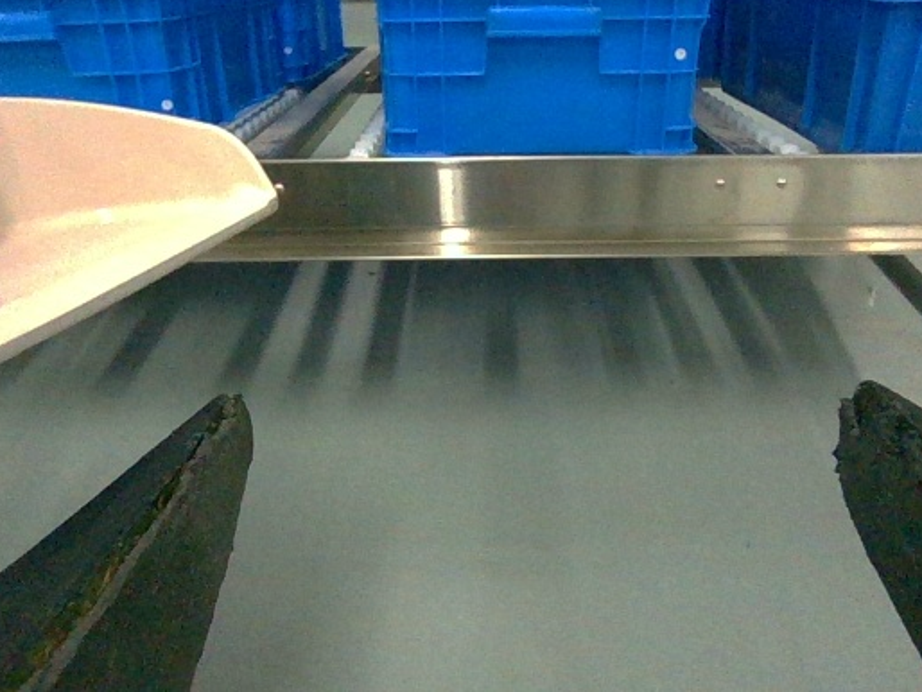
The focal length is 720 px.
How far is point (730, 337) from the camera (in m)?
1.077
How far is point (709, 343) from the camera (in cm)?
106.8
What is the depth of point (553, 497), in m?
0.819
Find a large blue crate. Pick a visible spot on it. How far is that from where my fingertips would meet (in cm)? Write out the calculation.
Where the fingertips would meet: at (533, 441), depth ≈ 10.1 cm
Large blue crate: at (504, 60), depth ≈ 64.5 cm
Ahead = object depth − fingertip depth = 64.5 − 10.1 = 54.4 cm
Right of the fingertips ≈ 2.3 cm
Down from the fingertips ≈ -21.9 cm
Straight-line distance = √(ahead² + right² + down²) = √(54.4² + 2.3² + (-21.9)²) = 58.7 cm
